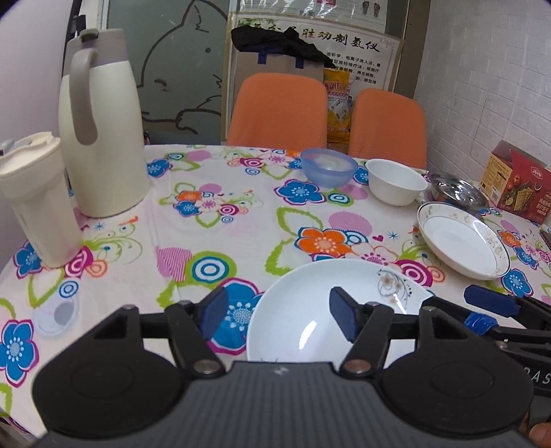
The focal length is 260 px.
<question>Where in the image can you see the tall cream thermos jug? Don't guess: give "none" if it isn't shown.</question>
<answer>x=103, y=137</answer>
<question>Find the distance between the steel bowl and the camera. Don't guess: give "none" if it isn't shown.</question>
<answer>0.439 m.</answer>
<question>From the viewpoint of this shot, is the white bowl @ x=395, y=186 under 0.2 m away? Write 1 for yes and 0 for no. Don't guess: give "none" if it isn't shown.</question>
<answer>0</answer>
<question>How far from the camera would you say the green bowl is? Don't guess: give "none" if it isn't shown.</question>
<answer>none</answer>
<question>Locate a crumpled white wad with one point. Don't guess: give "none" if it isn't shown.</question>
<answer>none</answer>
